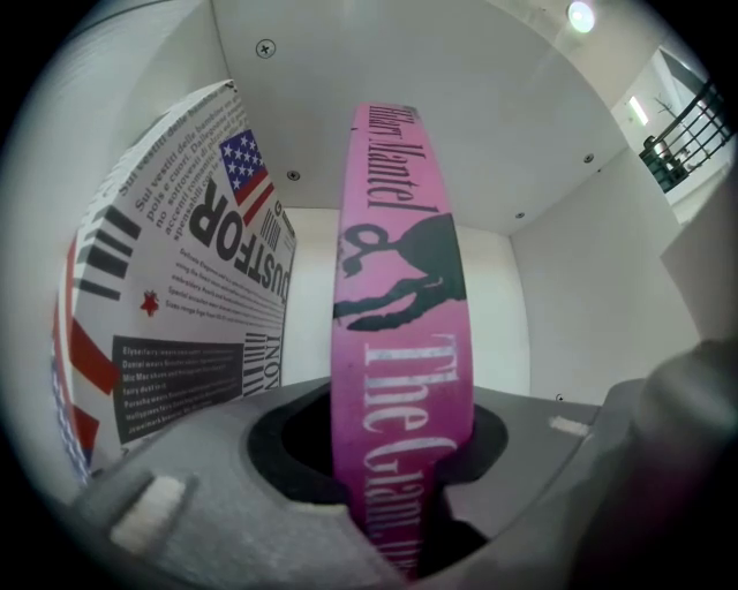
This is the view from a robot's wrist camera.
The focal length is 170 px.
Let me know the depth of pixel (241, 299). Roughly is fine.

approx. 0.10 m

Point to a book.

(401, 345)

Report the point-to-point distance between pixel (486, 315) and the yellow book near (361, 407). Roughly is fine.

not in the image

